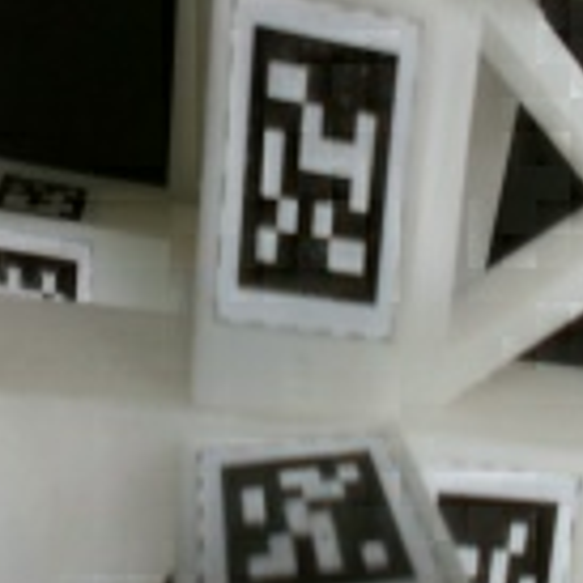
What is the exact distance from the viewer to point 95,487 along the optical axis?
8.8 centimetres

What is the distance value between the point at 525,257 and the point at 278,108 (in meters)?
0.04

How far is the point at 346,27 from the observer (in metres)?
0.09

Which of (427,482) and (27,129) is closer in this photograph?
(427,482)

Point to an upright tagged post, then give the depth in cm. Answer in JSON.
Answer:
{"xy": [321, 168], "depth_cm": 8.8}

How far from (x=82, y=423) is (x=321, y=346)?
0.03 meters

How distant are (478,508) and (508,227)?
0.12m

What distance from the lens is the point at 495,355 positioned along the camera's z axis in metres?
0.10

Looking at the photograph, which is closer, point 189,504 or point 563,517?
point 189,504

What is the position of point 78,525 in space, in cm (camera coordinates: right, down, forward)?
(-2.8, 1.7, 8.8)

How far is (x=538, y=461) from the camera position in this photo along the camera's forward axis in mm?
98

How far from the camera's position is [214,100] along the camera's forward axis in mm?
85

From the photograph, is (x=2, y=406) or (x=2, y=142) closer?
(x=2, y=406)

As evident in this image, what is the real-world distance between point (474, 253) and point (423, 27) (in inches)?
3.64

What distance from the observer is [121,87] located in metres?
0.18

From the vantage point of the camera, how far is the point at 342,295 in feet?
0.30

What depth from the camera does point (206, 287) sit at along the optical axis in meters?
0.09

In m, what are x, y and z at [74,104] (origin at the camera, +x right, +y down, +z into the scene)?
(-0.057, -0.028, 0.175)
